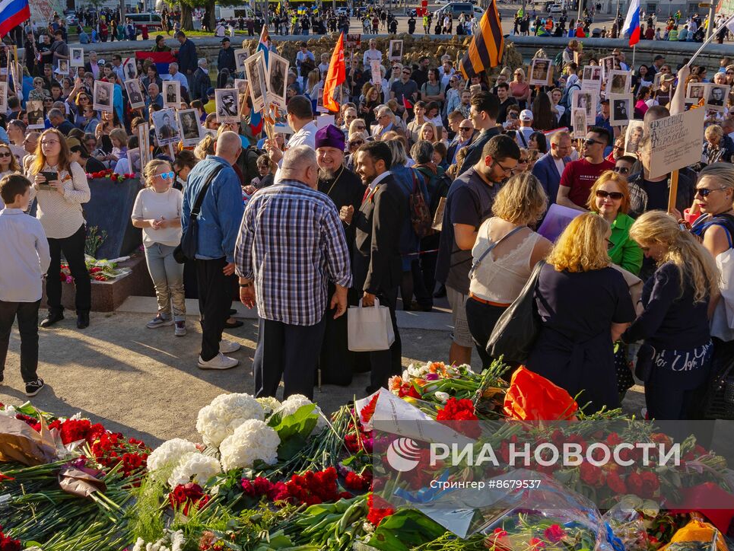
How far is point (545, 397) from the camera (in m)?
3.303
